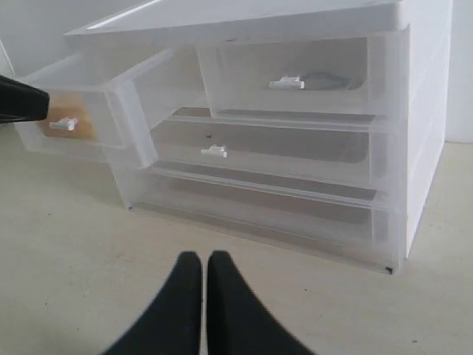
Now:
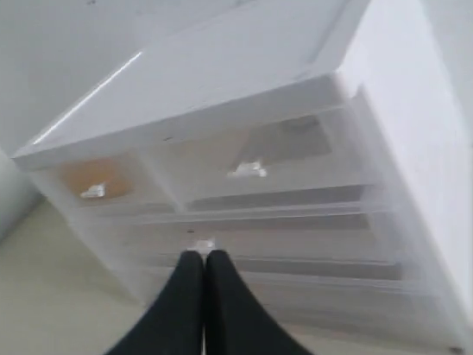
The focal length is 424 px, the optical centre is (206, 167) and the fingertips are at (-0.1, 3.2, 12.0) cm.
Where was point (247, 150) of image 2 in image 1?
[290, 69]
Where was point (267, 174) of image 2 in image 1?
[304, 87]
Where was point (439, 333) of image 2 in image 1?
[382, 257]
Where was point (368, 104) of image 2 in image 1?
[408, 42]
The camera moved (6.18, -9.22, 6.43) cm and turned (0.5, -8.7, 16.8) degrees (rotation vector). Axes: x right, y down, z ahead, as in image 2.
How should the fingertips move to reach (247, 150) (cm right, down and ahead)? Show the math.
Match in image 1: (290, 69)
Lens distortion: small
With the camera's turn undone = (290, 69) rotated by (-0.5, 8.7, -16.8) degrees = (325, 39)
Shift in y = 39 - 150 = -111 px
Pixels from centre = 39 - 167 = -128 px
Depth = (focal length · move down - pixels from centre · move ahead) / shift = (424 · (-9.22) - (-128) · 6.43) / (-111) = (-3909.28 - (-823.04)) / (-111) = -3086.24 / (-111) = 27.8 cm
Right of the camera = (x - centre x) · depth / focal length = (247 - 206) · 27.8 / 424 = 2.7 cm
Down from the camera = (y - centre y) · depth / focal length = (150 - 167) · 27.8 / 424 = -1.1 cm
Offset = (right, down, depth) - fingertips = (2.7, -1.1, 27.8) - (-0.1, 3.2, 12.0) = (2.8, -4.3, 15.8) cm
Between the fingers? no
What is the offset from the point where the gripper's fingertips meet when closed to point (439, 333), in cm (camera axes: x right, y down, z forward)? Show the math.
Match in image 1: (382, 257)
Lens distortion: small
With the camera's turn undone = (382, 257) rotated by (-0.5, 8.7, -16.8) degrees = (484, 199)
Shift in y = 199 - 333 = -134 px
Pixels from centre = 199 - 167 = 32 px
Depth = (focal length · move down - pixels from centre · move ahead) / shift = (424 · (-9.22) - 32 · 6.43) / (-134) = (-3909.28 - 205.76) / (-134) = -4115.04 / (-134) = 30.7 cm
Right of the camera ≈ 16.6 cm
Down from the camera ≈ 11.9 cm
Offset = (right, down, depth) - fingertips = (16.6, 11.9, 30.7) - (-0.1, 3.2, 12.0) = (16.7, 8.7, 18.7) cm
Between the fingers? no
